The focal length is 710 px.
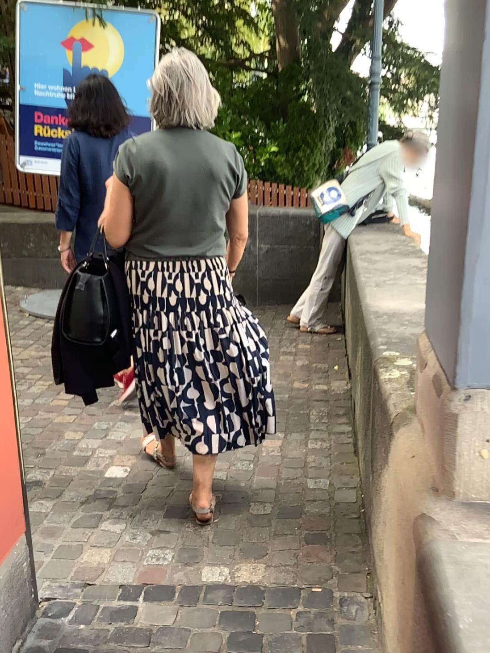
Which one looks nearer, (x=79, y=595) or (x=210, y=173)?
(x=79, y=595)

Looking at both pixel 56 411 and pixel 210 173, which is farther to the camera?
pixel 56 411

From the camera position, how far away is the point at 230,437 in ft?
8.57

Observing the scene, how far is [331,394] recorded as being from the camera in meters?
3.97

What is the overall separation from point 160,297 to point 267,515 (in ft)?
3.02

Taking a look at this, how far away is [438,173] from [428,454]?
620 mm

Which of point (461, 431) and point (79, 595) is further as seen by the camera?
point (79, 595)

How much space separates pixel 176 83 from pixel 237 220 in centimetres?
54

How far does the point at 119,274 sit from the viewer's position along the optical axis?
2.48 metres

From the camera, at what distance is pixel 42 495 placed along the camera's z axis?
2.86 meters

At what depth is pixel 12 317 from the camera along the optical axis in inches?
196

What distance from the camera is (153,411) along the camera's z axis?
263 centimetres

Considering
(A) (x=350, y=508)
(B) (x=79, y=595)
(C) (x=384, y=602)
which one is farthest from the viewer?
(A) (x=350, y=508)

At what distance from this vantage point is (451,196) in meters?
1.51

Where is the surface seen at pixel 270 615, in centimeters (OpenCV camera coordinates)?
(8, 85, 212)

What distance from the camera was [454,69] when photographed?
147 centimetres

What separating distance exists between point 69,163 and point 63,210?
247mm

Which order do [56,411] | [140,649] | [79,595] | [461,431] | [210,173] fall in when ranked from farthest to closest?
[56,411] → [210,173] → [79,595] → [140,649] → [461,431]

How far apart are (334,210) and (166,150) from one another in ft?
8.66

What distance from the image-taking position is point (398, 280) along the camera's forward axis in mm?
3408

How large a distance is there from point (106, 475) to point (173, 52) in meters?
1.70

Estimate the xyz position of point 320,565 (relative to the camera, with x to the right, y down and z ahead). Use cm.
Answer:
(25, 79, 236)

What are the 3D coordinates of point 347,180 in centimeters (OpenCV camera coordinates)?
(71, -100, 486)
